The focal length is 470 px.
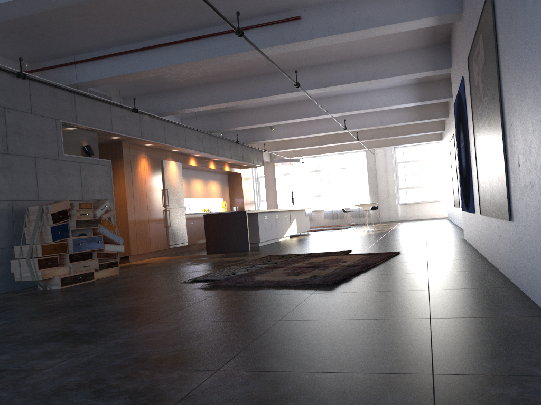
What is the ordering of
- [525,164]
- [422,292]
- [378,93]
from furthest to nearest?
[378,93]
[422,292]
[525,164]

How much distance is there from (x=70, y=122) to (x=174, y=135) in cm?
364

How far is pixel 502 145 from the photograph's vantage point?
4.23 meters

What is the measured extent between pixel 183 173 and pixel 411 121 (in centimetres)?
749

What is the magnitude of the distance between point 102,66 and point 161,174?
13.0ft

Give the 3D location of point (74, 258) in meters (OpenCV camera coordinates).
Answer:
(-3.29, 0.70, 7.14)

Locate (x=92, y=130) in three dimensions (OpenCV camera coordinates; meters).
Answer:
(-3.79, -1.58, 8.96)

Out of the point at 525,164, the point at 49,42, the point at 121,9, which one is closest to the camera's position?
the point at 525,164

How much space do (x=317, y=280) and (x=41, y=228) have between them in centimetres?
422

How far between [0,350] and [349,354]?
2.50 meters

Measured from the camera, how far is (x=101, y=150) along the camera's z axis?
10.6 metres

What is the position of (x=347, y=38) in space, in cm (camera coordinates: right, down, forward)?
(89, -273, 732)

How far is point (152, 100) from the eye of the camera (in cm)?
1128

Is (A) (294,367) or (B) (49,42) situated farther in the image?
(B) (49,42)

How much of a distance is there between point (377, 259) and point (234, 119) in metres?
8.31

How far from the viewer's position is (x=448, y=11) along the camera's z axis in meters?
6.67

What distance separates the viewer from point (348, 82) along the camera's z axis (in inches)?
393

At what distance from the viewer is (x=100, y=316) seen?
4.29m

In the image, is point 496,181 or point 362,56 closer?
point 496,181

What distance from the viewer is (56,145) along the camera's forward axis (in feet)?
25.9

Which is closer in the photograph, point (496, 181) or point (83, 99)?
point (496, 181)

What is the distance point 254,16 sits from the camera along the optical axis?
741cm

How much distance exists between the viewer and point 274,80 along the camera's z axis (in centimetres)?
1042
